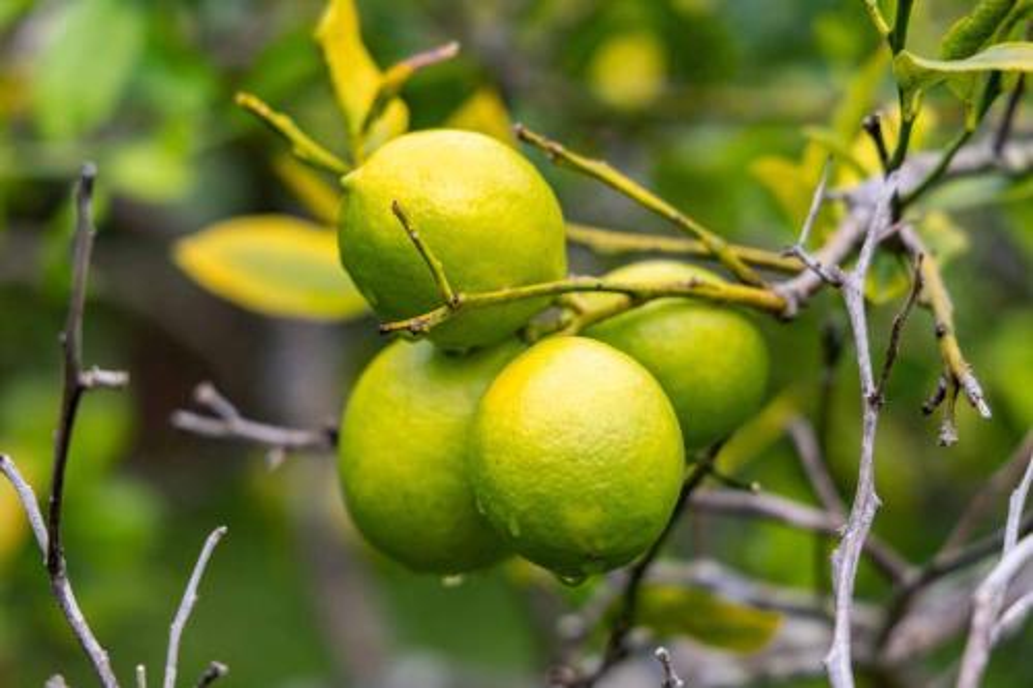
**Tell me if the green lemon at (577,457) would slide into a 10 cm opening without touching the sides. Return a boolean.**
True

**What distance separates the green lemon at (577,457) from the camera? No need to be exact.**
Approx. 61 cm

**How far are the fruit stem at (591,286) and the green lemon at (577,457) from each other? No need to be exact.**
Approx. 5 cm

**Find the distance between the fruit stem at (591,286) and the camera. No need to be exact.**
Approx. 63 cm

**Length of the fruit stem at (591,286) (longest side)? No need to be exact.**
Approx. 11 cm

